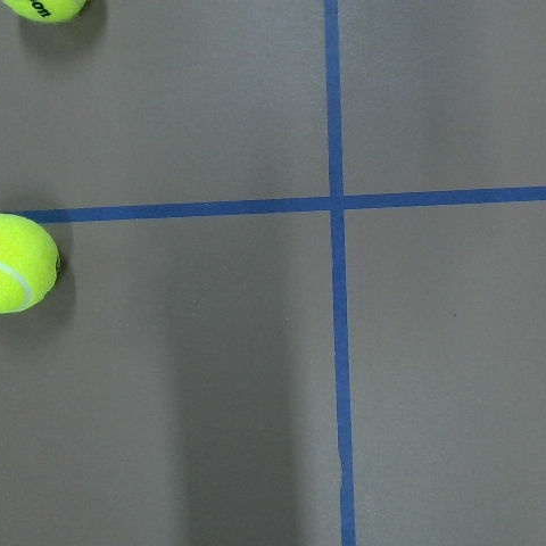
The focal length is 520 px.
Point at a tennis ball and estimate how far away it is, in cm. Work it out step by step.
Pixel: (11, 255)
Opposite edges: (11, 215), (11, 312)
Size in the image = 312 - 215 = 97 px
Actual size ≈ 6.4 cm
Depth = focal length × actual size / size in the image = 520 × 6.4 / 97 = 34.3 cm
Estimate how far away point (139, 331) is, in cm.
38.7
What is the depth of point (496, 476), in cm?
37.2
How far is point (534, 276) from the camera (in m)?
0.372
